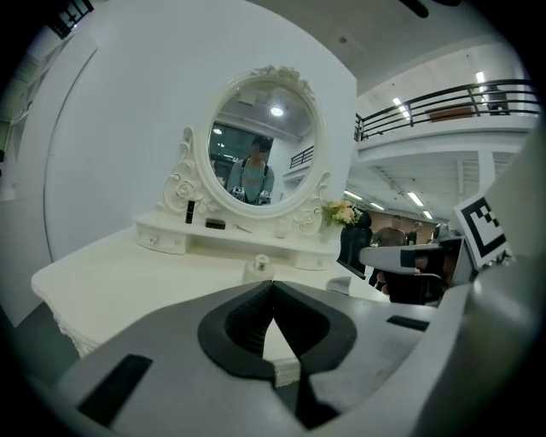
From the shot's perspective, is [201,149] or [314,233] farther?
[314,233]

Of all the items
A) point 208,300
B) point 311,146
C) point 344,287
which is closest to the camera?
point 208,300

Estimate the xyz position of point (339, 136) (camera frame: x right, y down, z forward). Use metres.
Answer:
(0.353, -0.430, 0.563)

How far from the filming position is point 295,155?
53.8cm

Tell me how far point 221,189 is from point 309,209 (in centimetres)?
36.7

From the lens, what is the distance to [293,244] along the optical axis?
1.481ft

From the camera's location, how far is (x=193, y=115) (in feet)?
1.17

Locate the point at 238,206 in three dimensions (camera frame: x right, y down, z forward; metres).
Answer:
(-0.123, -0.044, 0.459)

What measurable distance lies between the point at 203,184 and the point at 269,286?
0.44 metres

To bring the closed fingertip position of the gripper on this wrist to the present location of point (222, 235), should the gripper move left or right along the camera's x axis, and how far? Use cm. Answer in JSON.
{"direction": "left", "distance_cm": 15.6}

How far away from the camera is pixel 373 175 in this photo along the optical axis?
2.81 m

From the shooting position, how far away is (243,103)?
1.396ft

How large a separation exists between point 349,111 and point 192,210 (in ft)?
3.15

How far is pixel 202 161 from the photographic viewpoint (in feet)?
1.30

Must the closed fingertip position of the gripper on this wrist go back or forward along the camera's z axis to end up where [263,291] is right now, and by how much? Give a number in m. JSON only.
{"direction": "back", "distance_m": 0.019}

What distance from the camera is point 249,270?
0.26 meters

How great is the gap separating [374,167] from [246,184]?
3.58 meters

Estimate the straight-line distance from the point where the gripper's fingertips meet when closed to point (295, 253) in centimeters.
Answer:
38.3

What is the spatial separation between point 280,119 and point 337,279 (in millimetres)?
669

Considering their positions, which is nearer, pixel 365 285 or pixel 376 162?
pixel 365 285

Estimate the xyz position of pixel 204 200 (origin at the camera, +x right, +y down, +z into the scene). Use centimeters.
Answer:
(-24.5, -6.6, 43.2)

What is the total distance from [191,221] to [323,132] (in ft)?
2.13

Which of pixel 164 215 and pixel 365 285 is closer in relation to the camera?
pixel 164 215

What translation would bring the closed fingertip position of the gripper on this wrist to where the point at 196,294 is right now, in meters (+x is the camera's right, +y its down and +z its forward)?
(-0.171, 0.110, 0.122)

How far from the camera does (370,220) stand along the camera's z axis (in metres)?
1.05

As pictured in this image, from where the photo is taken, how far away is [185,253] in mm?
350

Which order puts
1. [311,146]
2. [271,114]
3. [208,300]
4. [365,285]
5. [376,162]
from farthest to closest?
[376,162], [311,146], [271,114], [365,285], [208,300]
